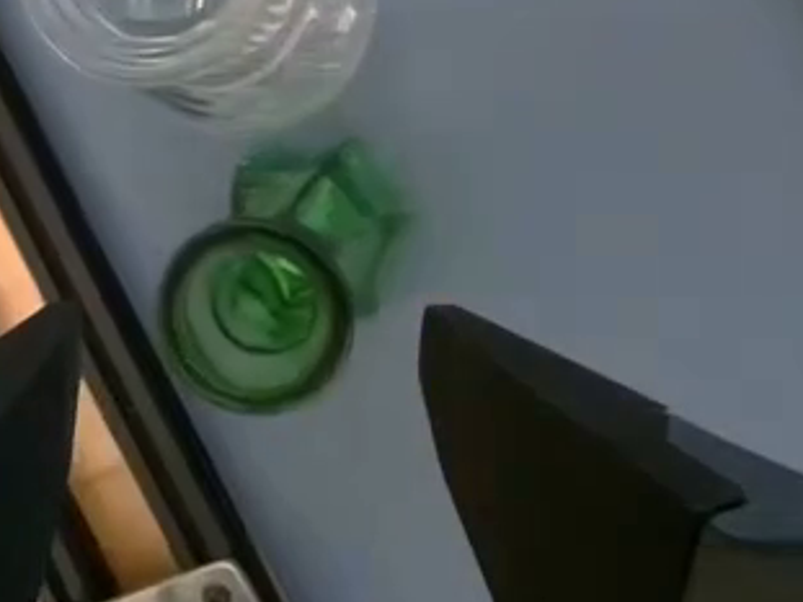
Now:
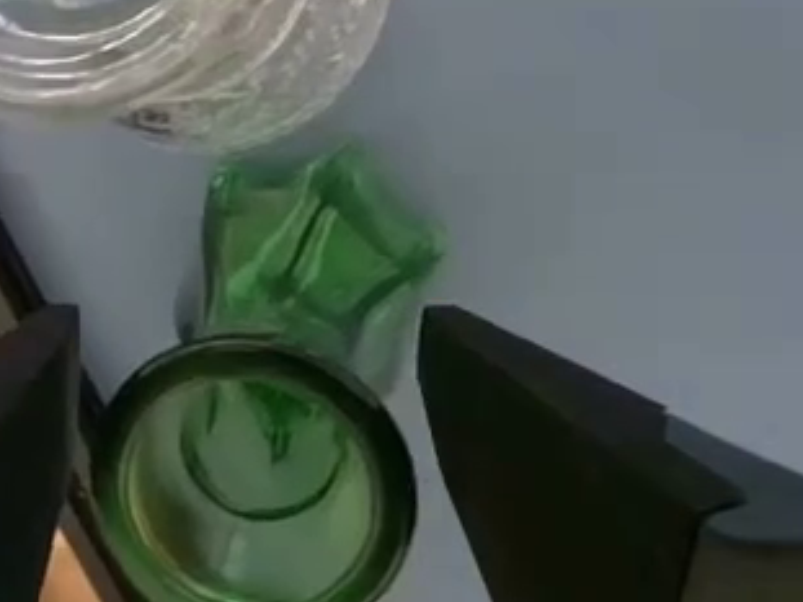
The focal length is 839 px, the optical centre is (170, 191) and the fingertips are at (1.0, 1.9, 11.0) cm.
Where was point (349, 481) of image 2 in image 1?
[317, 329]
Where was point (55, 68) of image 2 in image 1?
[132, 55]
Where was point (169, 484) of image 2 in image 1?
[201, 328]
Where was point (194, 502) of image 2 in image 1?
[217, 337]
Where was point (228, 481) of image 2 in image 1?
[240, 326]
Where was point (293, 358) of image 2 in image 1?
[293, 240]
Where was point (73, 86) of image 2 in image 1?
[142, 66]
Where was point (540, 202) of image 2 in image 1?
[493, 186]
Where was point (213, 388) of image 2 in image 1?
[231, 263]
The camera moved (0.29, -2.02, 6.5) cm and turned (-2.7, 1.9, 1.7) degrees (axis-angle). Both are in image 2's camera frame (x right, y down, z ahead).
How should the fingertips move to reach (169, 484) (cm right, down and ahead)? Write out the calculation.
Match in image 1: (201, 328)
Lens distortion: small
Corrected for the turn = (201, 328) rotated by (2.7, -1.9, -1.7) degrees = (176, 287)
Disparity in y = 287 - 484 = -197 px
Pixels from centre = 287 - 191 = 96 px
Depth = (focal length · move down - pixels from centre · move ahead) / disparity = (839 · (-2.02) - 96 · 6.5) / (-197) = (-1694.78 - 624) / (-197) = -2318.78 / (-197) = 11.8 cm
Right of the camera = (x - centre x) · depth / focal length = (169 - 170) · 11.8 / 839 = 0.0 cm
Down from the camera = (y - centre y) · depth / focal length = (484 - 191) · 11.8 / 839 = 4.1 cm
Offset = (right, down, depth) - fingertips = (0.0, 4.1, 11.8) - (1.0, 1.9, 11.0) = (-1.0, 2.2, 0.8) cm
Between the fingers? no
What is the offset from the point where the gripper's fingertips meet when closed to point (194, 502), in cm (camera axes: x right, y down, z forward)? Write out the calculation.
Match in image 1: (217, 337)
Lens distortion: small
Corrected for the turn = (217, 337) rotated by (2.7, -1.9, -1.7) degrees = (193, 295)
Disparity in y = 295 - 502 = -207 px
Pixels from centre = 295 - 191 = 104 px
Depth = (focal length · move down - pixels from centre · move ahead) / disparity = (839 · (-2.02) - 104 · 6.5) / (-207) = (-1694.78 - 676) / (-207) = -2370.78 / (-207) = 11.5 cm
Right of the camera = (x - centre x) · depth / focal length = (194 - 170) · 11.5 / 839 = 0.3 cm
Down from the camera = (y - centre y) · depth / focal length = (502 - 191) · 11.5 / 839 = 4.3 cm
Offset = (right, down, depth) - fingertips = (0.3, 4.3, 11.5) - (1.0, 1.9, 11.0) = (-0.7, 2.4, 0.5) cm
Between the fingers? no
